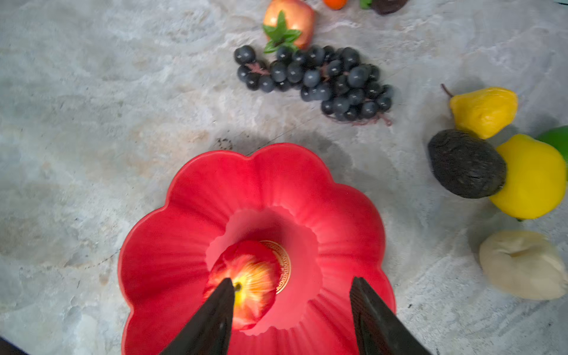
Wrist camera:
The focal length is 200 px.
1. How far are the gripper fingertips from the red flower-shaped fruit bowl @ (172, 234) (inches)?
approx 6.3 in
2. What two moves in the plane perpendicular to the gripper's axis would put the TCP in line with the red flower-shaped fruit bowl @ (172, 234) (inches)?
Go 4.7 in to the left and 2.1 in down.
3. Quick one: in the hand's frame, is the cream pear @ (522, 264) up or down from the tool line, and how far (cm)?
For the arm to point straight at the cream pear @ (522, 264), its up/down shift in the tool frame is 7.5 cm down.
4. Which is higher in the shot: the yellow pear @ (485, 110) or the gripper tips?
The yellow pear @ (485, 110) is higher in the shot.
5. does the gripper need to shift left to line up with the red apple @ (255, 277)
Yes
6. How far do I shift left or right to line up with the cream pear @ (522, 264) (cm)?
Around 22.9 cm to the right.
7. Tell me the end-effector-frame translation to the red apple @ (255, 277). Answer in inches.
In the gripper frame, the offset from the fingertips to the red apple @ (255, 277) is 1.1 in to the left, 2.3 in down and 2.0 in forward.
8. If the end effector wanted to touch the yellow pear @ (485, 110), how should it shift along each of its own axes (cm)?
Using the gripper's own axes, the move from the fingertips to the yellow pear @ (485, 110) is 21.7 cm to the right, 4.8 cm up and 16.4 cm forward.
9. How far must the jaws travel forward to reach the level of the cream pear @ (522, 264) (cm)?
That'd be 7.4 cm.
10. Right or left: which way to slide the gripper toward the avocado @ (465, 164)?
Right, as far as I can tell.
